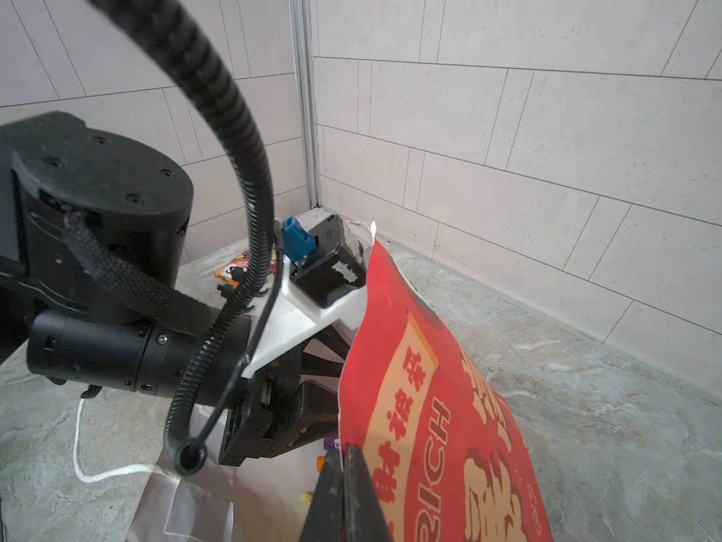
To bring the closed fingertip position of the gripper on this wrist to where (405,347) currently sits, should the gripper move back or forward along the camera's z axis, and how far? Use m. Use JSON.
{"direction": "forward", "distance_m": 0.040}

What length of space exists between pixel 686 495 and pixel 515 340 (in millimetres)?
229

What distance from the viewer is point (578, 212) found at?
0.489 meters

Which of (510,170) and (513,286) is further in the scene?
(513,286)

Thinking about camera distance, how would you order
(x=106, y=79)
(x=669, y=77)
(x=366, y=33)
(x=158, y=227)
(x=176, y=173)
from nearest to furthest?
(x=158, y=227), (x=176, y=173), (x=669, y=77), (x=106, y=79), (x=366, y=33)

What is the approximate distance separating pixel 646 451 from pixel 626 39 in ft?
1.492

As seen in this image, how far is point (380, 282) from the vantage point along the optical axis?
139mm

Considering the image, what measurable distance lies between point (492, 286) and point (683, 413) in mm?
304

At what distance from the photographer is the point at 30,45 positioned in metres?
0.449

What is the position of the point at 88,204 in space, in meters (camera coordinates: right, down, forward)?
(-0.101, -0.023, 0.108)

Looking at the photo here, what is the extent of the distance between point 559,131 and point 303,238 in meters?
0.478

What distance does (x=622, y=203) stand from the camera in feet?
1.475

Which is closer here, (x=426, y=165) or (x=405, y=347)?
(x=405, y=347)

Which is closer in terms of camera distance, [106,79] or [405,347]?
[405,347]

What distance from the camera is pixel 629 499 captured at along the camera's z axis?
33.2cm

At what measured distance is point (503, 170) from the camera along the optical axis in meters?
0.541

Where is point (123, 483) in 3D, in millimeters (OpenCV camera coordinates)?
(-273, 229, 318)

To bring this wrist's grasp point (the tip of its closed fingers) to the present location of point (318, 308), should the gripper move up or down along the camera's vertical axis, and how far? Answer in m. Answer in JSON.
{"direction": "up", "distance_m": 0.038}

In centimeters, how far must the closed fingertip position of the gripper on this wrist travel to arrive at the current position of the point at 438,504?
4.4

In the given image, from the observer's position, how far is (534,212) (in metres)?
0.530

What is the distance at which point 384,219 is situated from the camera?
30.52 inches

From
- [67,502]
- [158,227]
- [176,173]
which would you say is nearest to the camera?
[158,227]

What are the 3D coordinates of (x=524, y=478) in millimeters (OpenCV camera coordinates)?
(103, 123, 191)

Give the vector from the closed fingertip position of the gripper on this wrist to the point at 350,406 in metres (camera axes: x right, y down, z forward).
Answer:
(0.003, -0.016, 0.003)

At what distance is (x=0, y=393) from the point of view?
1.313 feet

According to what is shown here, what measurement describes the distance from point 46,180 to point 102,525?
0.372 m

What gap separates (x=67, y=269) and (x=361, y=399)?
13.9 cm
